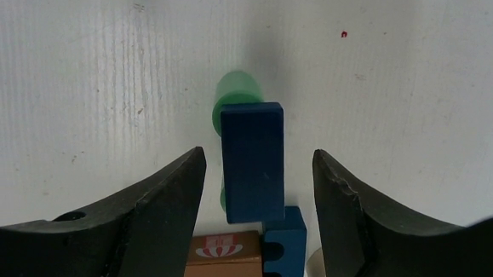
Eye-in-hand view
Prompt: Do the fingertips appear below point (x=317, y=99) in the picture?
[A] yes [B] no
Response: A

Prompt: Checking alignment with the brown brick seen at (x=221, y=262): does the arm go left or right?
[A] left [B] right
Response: A

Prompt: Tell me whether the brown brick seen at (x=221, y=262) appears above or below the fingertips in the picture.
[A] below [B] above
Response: A

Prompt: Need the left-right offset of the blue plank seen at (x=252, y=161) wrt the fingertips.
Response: left by 3 mm

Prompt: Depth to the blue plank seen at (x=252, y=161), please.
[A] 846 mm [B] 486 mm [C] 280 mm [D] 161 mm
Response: D

